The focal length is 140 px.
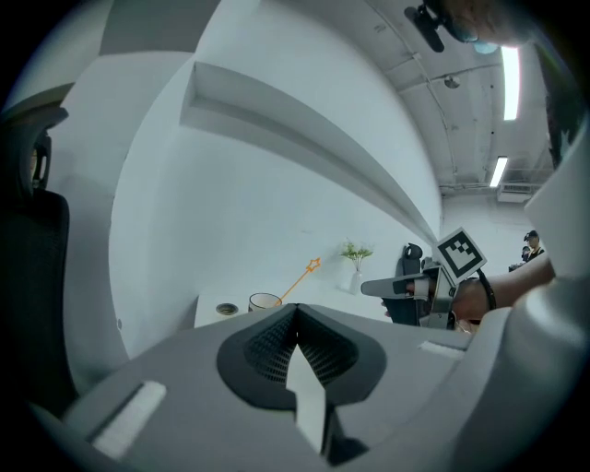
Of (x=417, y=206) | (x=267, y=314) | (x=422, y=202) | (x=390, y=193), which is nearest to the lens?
(x=267, y=314)

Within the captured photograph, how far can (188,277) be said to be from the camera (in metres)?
0.38

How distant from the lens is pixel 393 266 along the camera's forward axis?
3.851 feet

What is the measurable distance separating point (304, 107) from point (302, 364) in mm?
753

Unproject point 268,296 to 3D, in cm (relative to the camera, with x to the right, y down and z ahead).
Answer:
(-6.7, 15.7, 33.5)

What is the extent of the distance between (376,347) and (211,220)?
1.616 feet

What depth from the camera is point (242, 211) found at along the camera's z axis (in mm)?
468

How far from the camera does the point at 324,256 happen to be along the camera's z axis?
67.9 cm

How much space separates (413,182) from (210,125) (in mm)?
1600

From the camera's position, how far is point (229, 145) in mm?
422

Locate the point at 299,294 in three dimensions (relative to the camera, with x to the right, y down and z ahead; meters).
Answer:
(0.019, 0.274, 0.610)

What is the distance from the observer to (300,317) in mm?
96

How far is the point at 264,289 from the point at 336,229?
1.504 feet

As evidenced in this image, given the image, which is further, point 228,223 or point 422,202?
point 422,202

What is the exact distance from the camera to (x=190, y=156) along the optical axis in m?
0.36

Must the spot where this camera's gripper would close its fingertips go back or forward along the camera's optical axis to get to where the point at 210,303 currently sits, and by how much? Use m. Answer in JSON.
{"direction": "forward", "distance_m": 0.262}

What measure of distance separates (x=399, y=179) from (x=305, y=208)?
2.595 ft

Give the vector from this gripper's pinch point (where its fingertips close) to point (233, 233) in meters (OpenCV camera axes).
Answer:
(-0.220, -0.058, 0.346)

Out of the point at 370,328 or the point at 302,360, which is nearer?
the point at 370,328

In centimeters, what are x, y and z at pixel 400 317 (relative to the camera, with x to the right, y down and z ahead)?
(18.2, 14.3, 18.5)

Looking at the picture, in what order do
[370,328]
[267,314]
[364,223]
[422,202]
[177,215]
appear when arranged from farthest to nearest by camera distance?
[422,202] → [364,223] → [177,215] → [267,314] → [370,328]

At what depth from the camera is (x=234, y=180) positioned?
1.462 feet

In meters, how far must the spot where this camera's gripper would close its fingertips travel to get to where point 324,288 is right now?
0.64

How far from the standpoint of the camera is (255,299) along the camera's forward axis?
315 mm

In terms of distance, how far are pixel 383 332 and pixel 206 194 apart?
51.7 cm

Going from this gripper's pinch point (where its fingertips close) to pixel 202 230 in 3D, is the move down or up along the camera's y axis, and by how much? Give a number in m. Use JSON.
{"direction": "up", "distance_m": 0.067}

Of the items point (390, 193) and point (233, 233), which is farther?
point (390, 193)
